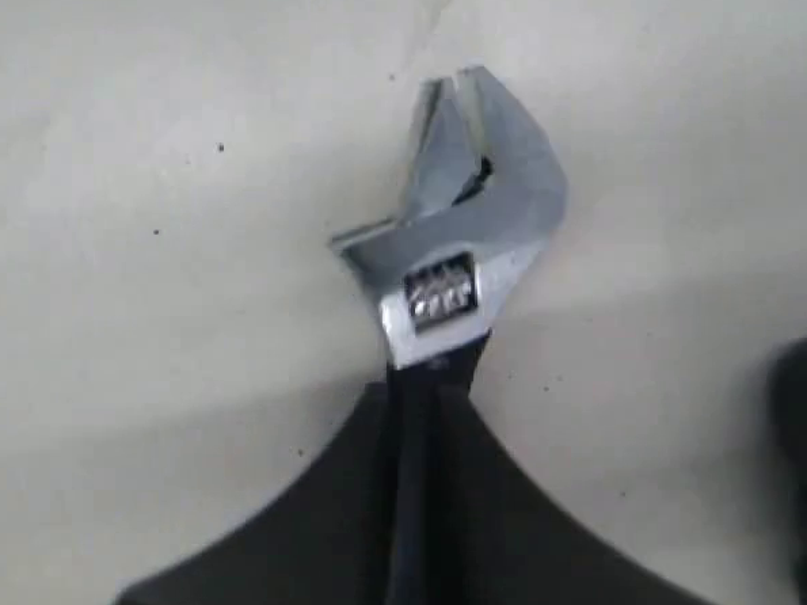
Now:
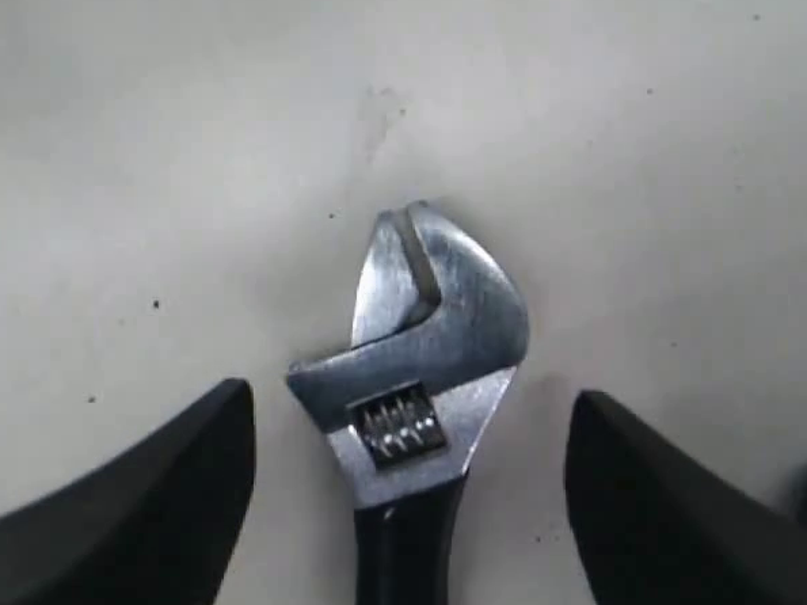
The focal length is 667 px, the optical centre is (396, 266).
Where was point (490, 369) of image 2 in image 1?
[530, 237]
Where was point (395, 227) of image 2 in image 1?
[455, 94]
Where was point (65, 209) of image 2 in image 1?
[128, 53]
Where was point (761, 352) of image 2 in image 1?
[779, 253]
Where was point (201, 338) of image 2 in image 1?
[252, 194]
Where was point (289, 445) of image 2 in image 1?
[327, 303]
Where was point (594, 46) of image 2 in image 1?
out of view
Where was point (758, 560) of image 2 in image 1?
on the gripper
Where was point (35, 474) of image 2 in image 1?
[83, 309]
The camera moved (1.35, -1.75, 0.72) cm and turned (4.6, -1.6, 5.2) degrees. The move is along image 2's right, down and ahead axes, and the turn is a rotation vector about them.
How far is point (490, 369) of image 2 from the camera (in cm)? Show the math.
Match in image 1: (530, 237)
Lens distortion: small
Corrected for the turn = (530, 237) rotated by (-4.6, 1.6, -5.2) degrees = (549, 278)
Parallax in y = 278 - 369 = -91 px
Pixels from centre = 278 - 266 = 12 px
Depth = (focal length * move down - pixels from centre * move ahead) / parallax = (667 * (-1.75) - 12 * 0.72) / (-91) = (-1167.25 - 8.64) / (-91) = -1175.89 / (-91) = 12.9 cm
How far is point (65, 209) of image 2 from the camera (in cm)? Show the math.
Match in image 1: (128, 53)
Lens distortion: small
Corrected for the turn = (128, 53) rotated by (-4.6, 1.6, -5.2) degrees = (139, 136)
Parallax in x = 139 - 65 = 74 px
Pixels from centre = 139 - 396 = -257 px
Depth = (focal length * move right - pixels from centre * move ahead) / parallax = (667 * 1.35 - (-257) * 0.72) / 74 = (900.45 - (-185.04)) / 74 = 1085.49 / 74 = 14.7 cm
